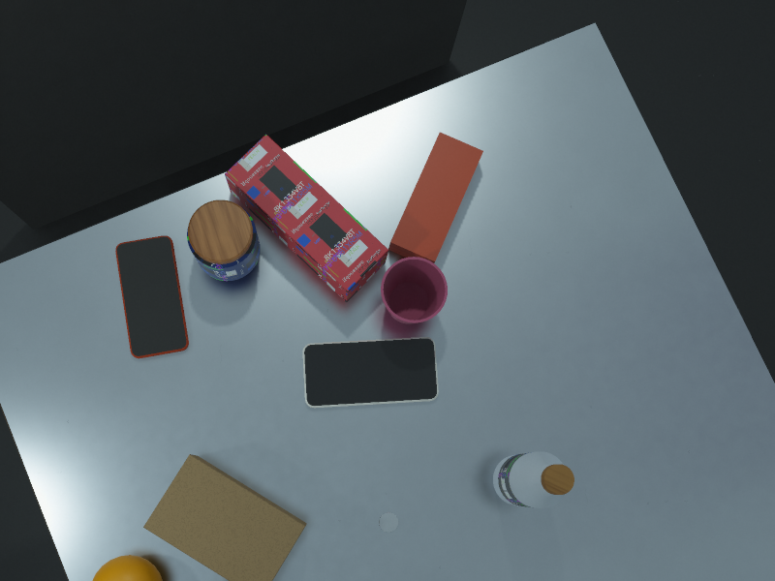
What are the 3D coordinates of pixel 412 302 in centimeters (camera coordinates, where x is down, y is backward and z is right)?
(1.5, -130.6, 3.0)

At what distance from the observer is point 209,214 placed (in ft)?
3.963

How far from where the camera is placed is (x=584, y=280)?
52.27 inches

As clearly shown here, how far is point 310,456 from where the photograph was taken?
1270mm

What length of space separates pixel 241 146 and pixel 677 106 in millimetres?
892

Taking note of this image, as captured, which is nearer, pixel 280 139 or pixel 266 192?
pixel 266 192

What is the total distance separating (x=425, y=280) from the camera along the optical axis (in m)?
1.282

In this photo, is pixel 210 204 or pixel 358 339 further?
pixel 358 339

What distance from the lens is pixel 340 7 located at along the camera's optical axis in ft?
5.580

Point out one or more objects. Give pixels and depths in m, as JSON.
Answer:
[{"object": "bottle", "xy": [532, 479], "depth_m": 1.105}, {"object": "block", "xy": [435, 198], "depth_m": 1.292}]

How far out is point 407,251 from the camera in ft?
4.222

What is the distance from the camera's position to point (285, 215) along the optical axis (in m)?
1.240

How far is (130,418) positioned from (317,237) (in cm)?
30.9

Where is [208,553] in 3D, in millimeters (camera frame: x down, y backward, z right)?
(287, -1168, -195)

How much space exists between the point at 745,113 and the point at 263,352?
1345 mm

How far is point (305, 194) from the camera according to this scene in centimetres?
124.6

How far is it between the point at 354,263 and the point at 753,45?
53.68 inches

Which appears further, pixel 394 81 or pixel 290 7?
pixel 394 81
